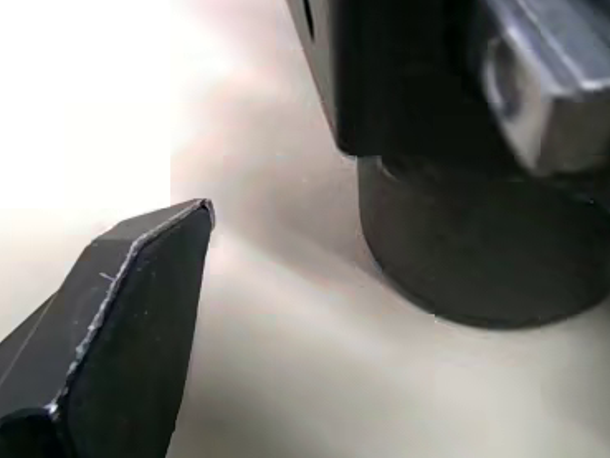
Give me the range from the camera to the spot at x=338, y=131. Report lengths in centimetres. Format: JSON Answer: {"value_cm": 6.8}
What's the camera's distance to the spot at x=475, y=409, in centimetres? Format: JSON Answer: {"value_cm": 9.1}
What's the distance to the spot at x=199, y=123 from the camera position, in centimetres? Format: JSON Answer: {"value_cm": 13.4}
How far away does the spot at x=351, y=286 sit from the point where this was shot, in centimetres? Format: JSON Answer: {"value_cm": 10.5}
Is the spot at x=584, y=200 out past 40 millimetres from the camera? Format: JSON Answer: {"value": true}
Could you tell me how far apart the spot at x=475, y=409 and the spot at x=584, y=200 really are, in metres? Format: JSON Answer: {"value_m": 0.033}
